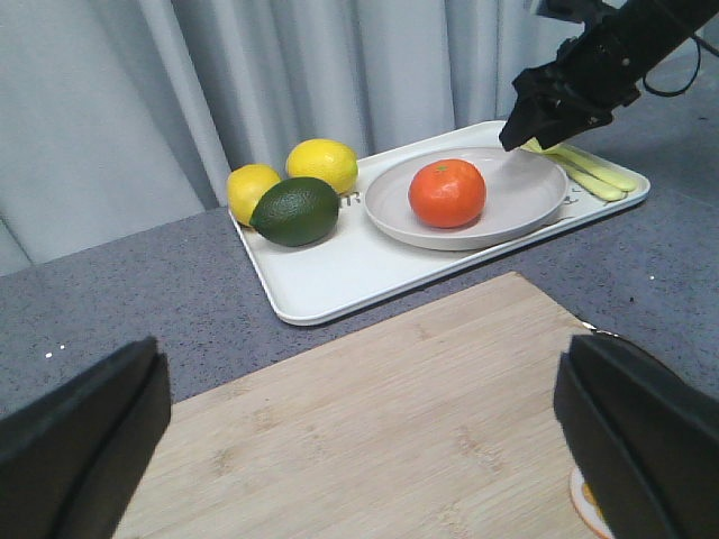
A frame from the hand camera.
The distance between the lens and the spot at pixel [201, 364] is 42 centimetres.
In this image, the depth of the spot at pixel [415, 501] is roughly 29 centimetres.
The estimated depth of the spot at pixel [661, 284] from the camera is 42 centimetres.
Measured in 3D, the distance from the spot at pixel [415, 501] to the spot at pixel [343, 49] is 51 centimetres.
